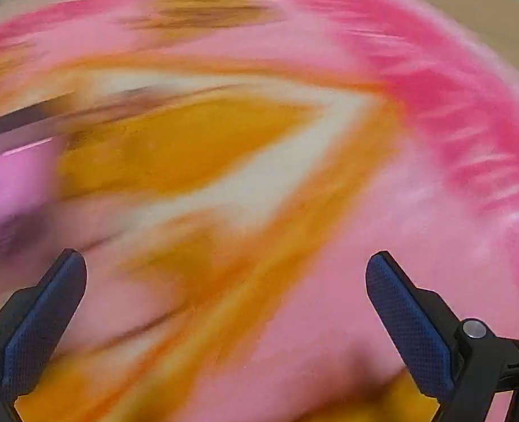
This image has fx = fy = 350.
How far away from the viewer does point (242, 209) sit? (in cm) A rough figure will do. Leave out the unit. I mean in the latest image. 22
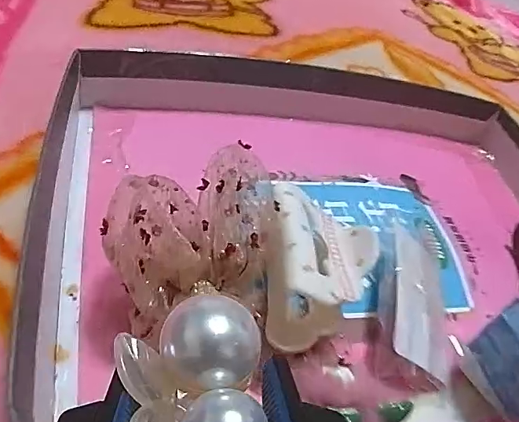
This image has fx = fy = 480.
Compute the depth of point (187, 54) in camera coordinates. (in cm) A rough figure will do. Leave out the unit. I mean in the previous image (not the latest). 35
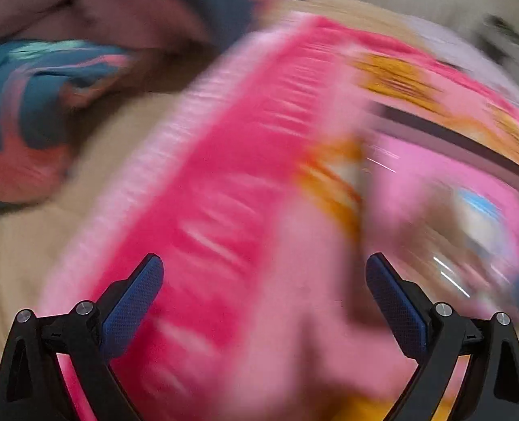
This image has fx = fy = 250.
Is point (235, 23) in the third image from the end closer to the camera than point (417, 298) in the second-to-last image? no
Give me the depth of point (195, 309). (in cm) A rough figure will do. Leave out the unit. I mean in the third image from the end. 18
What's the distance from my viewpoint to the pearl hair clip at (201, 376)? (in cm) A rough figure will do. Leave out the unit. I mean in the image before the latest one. 11
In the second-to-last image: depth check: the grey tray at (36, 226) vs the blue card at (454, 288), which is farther blue card
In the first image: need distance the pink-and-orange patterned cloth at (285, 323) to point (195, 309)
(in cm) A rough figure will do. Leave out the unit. 5
